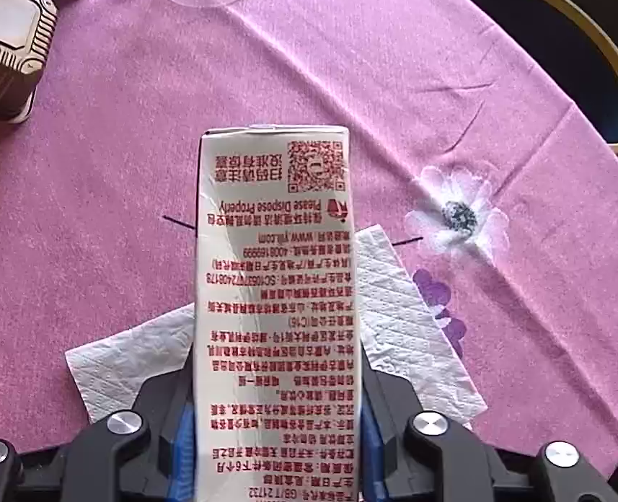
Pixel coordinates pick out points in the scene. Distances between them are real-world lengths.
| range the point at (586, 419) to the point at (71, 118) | 272 millimetres |
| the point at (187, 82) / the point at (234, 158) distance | 108 millimetres |
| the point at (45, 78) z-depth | 176 millimetres |
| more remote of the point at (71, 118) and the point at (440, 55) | the point at (440, 55) |
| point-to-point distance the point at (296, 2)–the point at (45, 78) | 138 millimetres |
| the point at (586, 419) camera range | 166 millimetres |
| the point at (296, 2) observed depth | 216 millimetres |
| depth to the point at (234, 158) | 102 millimetres |
